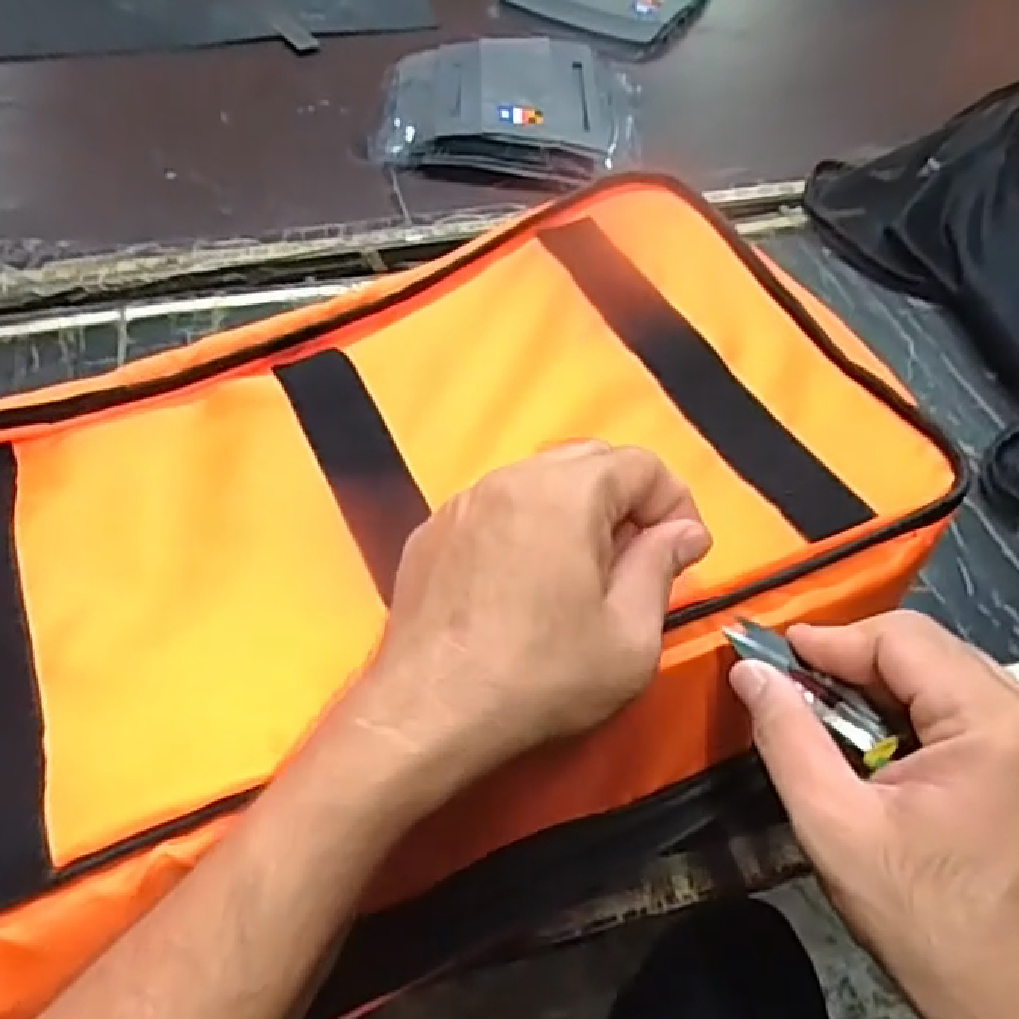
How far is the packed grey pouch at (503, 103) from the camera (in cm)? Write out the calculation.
Opposite edges: (384, 93), (634, 120)
Real size across the line of sight: about 27.4 cm
Apparent size = sqrt((634 - 384)^2 + (120 - 93)^2) = 251 px
Focal length: about 920 px
Depth = focal length * real size / apparent size = 920 * 27.4 / 251 = 100.4 cm
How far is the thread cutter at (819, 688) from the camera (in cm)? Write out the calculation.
Opposite edges: (740, 619), (891, 761)
Real size across the line of sight: about 7.4 cm
Apparent size = sqrt((891 - 740)^2 + (761 - 619)^2) = 207 px
Depth = focal length * real size / apparent size = 920 * 7.4 / 207 = 32.9 cm
